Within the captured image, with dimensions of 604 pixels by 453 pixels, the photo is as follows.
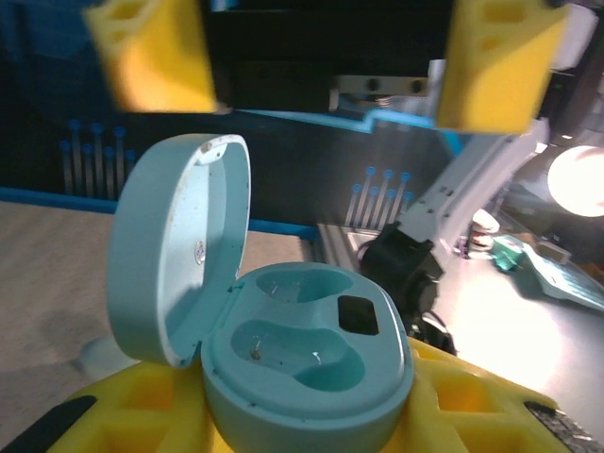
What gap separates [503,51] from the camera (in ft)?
0.286

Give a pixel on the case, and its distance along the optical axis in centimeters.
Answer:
(311, 349), 7.2 centimeters

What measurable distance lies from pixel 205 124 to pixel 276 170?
0.153 metres

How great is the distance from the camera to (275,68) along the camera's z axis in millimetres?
165

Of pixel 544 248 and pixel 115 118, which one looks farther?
pixel 544 248

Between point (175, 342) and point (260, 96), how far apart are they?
13.5cm

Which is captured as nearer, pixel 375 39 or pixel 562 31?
pixel 562 31

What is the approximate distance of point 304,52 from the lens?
161 millimetres

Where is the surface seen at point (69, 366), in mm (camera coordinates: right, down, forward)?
(-232, 140, 363)

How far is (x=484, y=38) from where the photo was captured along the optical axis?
9.2 cm

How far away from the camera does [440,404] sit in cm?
6.8

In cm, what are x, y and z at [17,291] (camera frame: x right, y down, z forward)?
(-34.3, 7.9, 43.8)

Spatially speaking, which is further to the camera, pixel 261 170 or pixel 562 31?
pixel 261 170

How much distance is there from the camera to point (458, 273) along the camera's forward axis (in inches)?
26.89

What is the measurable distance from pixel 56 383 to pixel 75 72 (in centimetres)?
49.1

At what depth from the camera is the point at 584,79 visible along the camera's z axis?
37.5cm

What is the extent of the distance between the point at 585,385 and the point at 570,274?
12.16 inches

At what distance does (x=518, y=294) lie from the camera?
2.148 ft
